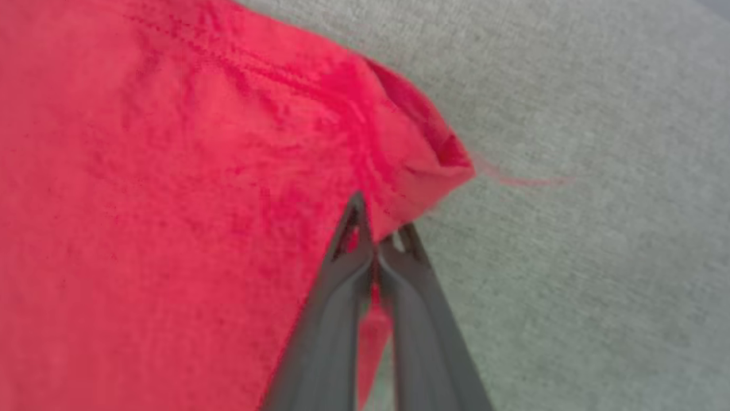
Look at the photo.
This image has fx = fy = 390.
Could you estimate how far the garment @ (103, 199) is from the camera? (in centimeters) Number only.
12.0
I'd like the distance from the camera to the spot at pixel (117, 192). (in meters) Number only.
0.121
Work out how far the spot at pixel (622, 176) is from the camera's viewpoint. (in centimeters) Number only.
13.0
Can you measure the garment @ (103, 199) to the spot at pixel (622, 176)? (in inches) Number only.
6.7
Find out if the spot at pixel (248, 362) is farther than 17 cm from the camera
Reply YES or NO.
NO
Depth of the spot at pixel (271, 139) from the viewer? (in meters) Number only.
0.123
